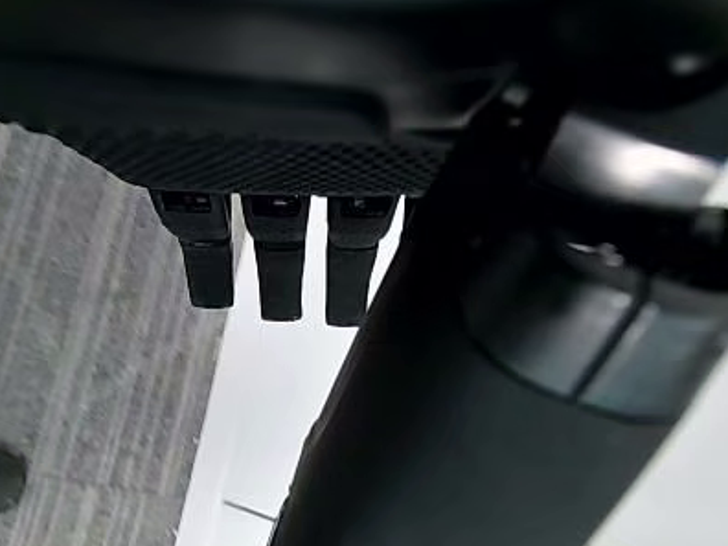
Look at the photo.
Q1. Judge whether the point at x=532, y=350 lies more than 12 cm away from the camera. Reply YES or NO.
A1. NO

